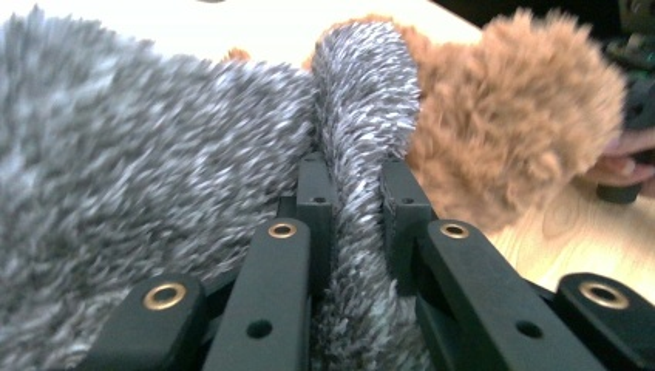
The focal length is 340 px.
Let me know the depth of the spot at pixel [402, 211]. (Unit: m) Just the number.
0.081
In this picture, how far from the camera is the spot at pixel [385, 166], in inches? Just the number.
3.9
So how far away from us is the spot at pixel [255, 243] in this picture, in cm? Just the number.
7.1
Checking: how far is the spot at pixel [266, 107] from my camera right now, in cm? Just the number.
11.3
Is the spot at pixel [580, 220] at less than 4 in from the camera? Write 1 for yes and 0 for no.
0
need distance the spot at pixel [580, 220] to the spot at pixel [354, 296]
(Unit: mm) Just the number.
261
